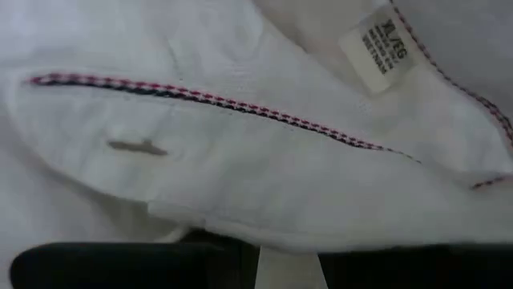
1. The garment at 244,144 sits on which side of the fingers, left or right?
Left.
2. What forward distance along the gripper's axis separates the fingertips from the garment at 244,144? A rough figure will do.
0.02 m.
